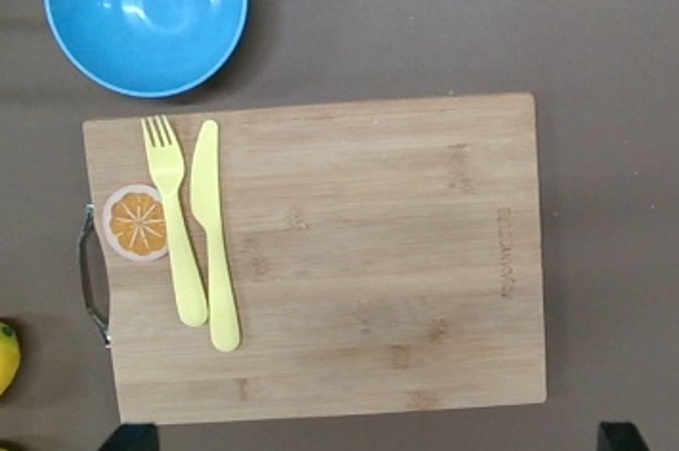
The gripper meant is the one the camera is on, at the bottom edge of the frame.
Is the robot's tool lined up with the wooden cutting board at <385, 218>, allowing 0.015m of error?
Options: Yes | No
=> No
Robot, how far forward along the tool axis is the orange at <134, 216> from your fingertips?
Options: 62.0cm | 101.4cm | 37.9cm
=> 37.9cm
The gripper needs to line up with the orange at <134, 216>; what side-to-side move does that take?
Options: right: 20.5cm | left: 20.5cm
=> left: 20.5cm
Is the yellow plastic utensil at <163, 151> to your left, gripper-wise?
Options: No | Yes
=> Yes
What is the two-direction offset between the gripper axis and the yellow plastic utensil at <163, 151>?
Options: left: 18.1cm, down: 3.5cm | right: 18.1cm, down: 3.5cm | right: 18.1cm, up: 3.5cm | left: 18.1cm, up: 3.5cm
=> left: 18.1cm, up: 3.5cm
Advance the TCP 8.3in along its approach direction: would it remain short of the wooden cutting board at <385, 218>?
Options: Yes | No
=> Yes
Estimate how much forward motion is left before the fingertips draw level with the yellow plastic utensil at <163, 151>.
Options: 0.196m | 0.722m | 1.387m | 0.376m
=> 0.376m
